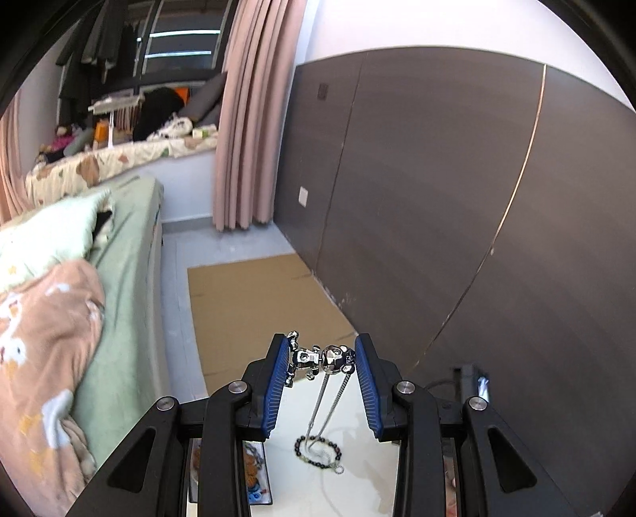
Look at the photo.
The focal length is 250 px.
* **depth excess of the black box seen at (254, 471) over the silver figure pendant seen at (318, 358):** 11 cm
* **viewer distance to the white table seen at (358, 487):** 24 cm
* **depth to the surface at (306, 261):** 146 cm
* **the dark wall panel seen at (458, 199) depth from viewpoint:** 60 cm
